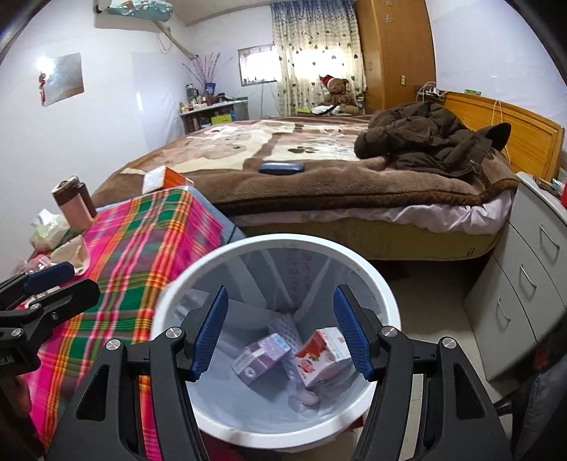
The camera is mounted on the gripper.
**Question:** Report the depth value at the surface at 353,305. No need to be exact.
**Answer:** 92 mm

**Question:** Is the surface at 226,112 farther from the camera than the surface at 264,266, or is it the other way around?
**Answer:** the surface at 226,112

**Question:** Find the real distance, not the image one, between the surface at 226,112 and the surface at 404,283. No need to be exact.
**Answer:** 2411 mm

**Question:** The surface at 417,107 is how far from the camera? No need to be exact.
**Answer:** 623 mm

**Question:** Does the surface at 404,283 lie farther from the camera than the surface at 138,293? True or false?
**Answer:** true

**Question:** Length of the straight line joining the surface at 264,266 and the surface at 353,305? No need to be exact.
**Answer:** 210 mm

